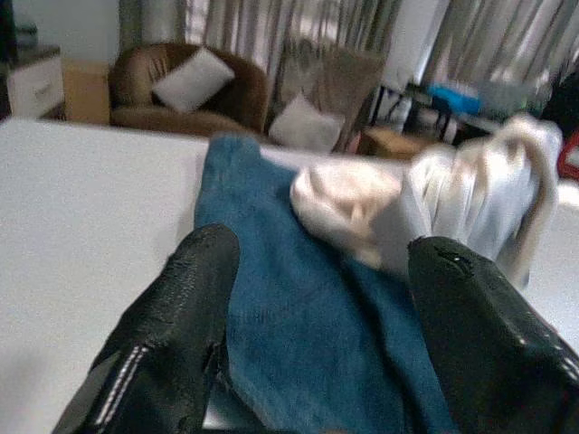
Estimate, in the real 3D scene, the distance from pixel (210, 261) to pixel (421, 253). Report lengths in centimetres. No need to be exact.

5 cm

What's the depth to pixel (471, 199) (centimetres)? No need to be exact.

27 cm

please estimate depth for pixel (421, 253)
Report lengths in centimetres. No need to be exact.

9 cm

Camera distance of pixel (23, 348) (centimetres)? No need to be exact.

22 cm

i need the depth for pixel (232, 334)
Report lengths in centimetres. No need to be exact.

23 cm

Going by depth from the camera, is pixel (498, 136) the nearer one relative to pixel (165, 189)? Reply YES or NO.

YES

